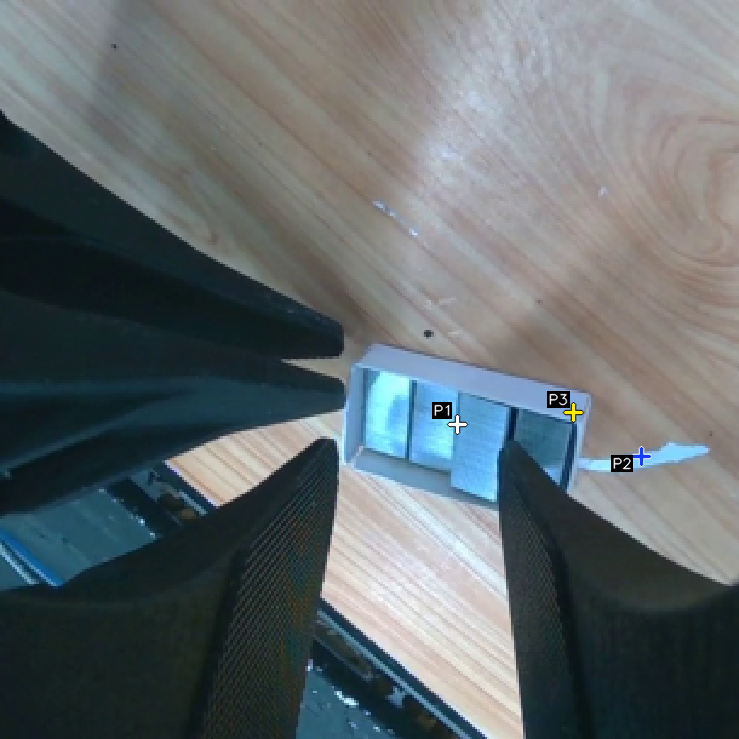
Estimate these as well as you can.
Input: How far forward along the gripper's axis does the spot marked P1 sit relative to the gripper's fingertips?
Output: 9 millimeters
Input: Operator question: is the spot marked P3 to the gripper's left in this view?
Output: No
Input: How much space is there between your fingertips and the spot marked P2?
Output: 53 millimeters
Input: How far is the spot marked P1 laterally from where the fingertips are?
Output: Right 10 millimeters
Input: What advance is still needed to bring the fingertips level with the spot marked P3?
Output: 5 millimeters
